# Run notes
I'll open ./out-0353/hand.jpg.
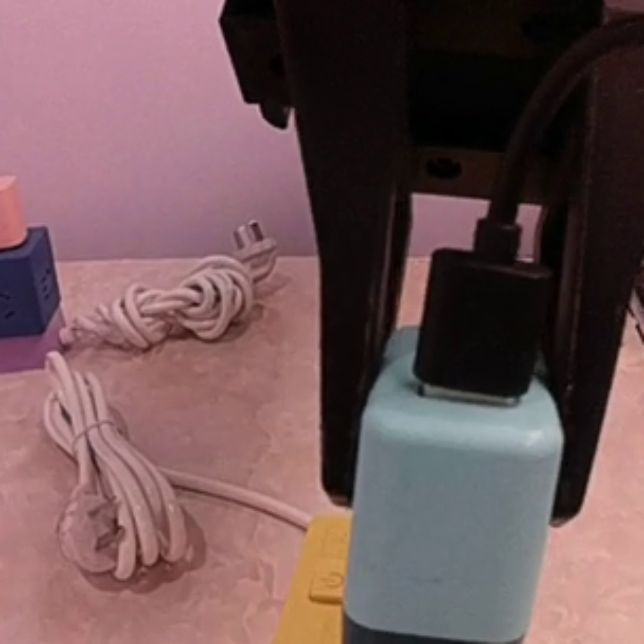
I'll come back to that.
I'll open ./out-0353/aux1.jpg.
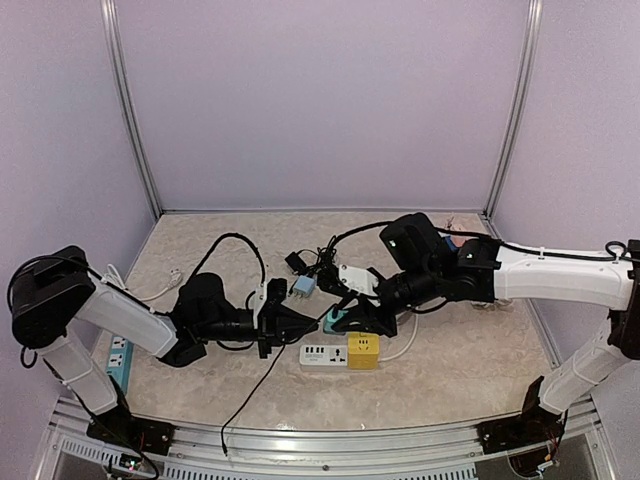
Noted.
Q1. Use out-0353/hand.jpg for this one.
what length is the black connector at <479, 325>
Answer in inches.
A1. Approximately 0.8 inches

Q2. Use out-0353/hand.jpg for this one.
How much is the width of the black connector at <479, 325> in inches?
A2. Approximately 0.6 inches

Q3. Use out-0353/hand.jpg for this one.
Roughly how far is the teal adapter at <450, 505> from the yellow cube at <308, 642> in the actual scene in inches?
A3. Approximately 4.5 inches

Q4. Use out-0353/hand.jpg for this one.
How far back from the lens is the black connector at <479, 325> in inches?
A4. Approximately 3.6 inches

